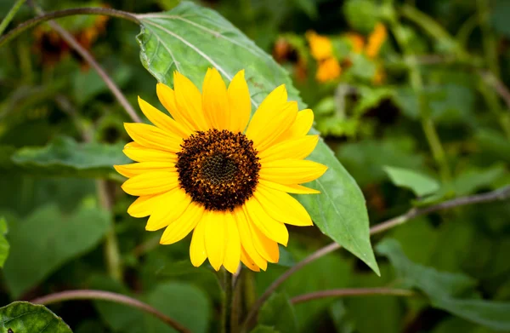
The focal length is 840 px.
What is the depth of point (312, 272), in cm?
66.4
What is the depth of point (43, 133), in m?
0.794
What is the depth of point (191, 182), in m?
0.415
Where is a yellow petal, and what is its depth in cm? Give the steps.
Pixel: (291, 171)
Edge pixels: (259, 173), (326, 169)
Span in pixels = √((326 − 259)² + (173 − 169)²) = 67 px
Physical span ≈ 3.2 cm
Depth = focal length × physical span / span in pixels = 840 × 3.2 / 67 = 40.1 cm
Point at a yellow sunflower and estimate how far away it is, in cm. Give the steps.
Pixel: (222, 169)
Edge pixels: (138, 101), (310, 224)
Span in pixels = √((310 − 138)² + (224 − 101)²) = 211 px
Physical span ≈ 10.2 cm
Depth = focal length × physical span / span in pixels = 840 × 10.2 / 211 = 40.6 cm
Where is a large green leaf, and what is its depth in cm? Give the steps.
Pixel: (70, 158)
Edge pixels: (12, 158), (128, 158)
Span in pixels = 128 − 12 = 116 px
Physical span ≈ 7.3 cm
Depth = focal length × physical span / span in pixels = 840 × 7.3 / 116 = 52.9 cm
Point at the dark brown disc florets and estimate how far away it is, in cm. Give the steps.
Pixel: (218, 169)
Edge pixels: (181, 145), (253, 191)
Span in pixels = √((253 − 181)² + (191 − 145)²) = 85 px
Physical span ≈ 4.3 cm
Depth = focal length × physical span / span in pixels = 840 × 4.3 / 85 = 42.5 cm
